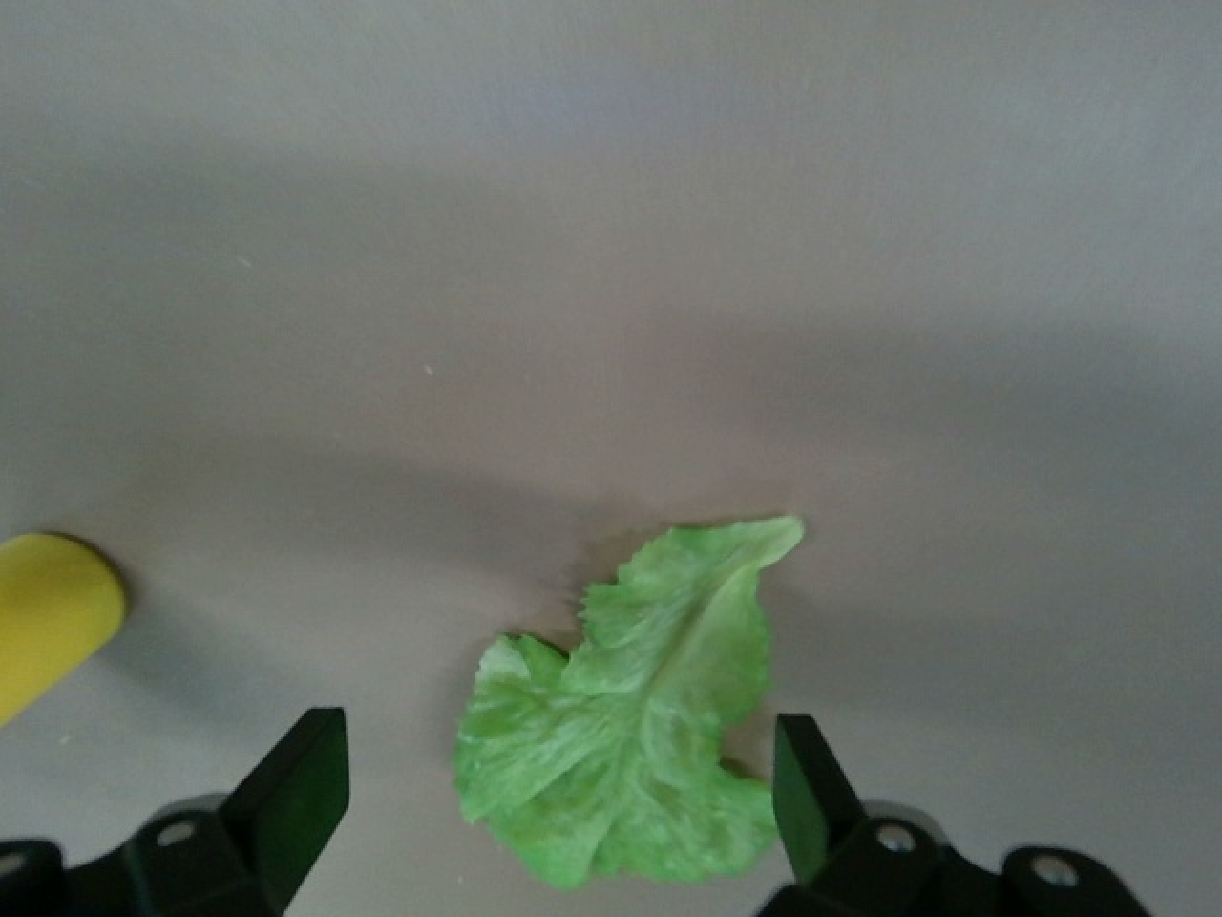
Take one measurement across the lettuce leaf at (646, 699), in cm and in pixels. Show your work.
Real size ≈ 9.4 cm
Opposite edges: (474, 685), (754, 708)
Size in pixels = √((754 − 474)² + (708 − 685)²) = 281 px
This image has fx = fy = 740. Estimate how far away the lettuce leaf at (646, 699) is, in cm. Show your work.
Distance from the camera = focal length × real size / size in pixels = 740 × 9.4 / 281 = 24.8 cm
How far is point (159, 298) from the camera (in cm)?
22.0
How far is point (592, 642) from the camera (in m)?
0.242
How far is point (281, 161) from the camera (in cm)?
20.1
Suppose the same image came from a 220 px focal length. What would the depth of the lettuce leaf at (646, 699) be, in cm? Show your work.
Distance from the camera = focal length × real size / size in pixels = 220 × 9.4 / 281 = 7.4 cm
